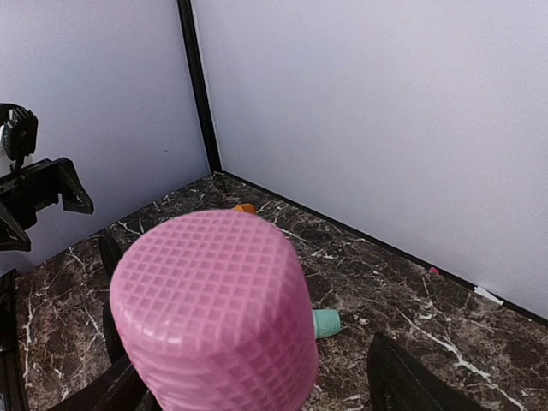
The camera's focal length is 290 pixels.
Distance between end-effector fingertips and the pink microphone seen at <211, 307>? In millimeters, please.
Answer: 64 mm
